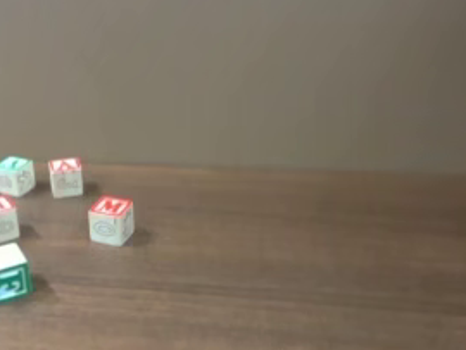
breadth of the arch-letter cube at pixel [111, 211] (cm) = 4
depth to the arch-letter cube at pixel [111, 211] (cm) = 48
